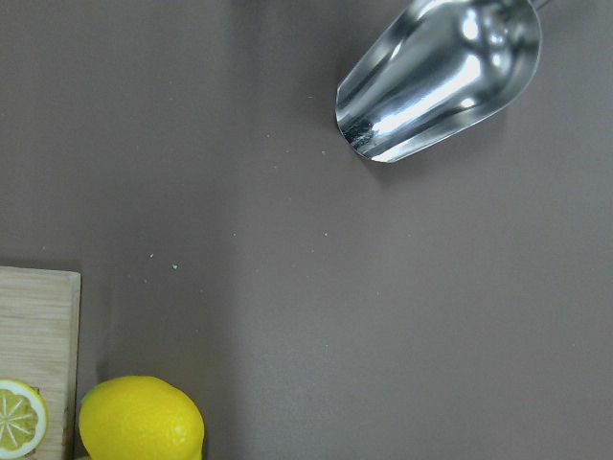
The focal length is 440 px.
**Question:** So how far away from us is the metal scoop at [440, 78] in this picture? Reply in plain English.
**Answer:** Its depth is about 316mm.

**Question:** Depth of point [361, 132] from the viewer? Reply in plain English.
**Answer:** Its depth is about 332mm.

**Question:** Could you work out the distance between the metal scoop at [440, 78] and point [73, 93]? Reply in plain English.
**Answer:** 273mm or so.

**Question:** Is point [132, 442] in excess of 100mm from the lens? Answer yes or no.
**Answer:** Yes.

